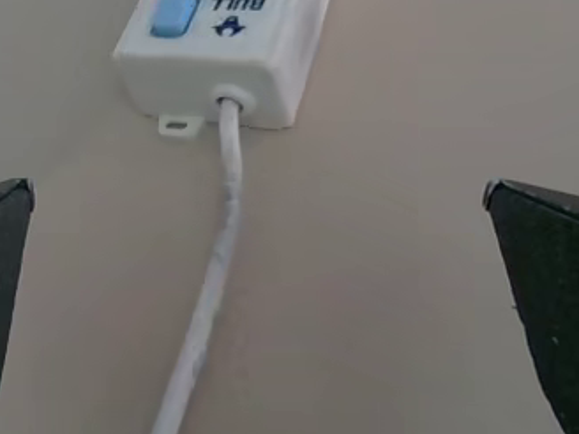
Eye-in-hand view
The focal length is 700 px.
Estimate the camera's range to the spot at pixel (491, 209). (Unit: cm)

~11.2 cm.

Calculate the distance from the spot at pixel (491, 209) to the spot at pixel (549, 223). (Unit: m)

~0.020 m.

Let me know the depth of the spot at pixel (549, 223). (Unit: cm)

~9.2 cm.

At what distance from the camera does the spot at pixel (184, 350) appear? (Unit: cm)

~18.6 cm.

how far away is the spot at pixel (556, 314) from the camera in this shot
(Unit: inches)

~3.6 in.

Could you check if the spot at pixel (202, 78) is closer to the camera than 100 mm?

No.

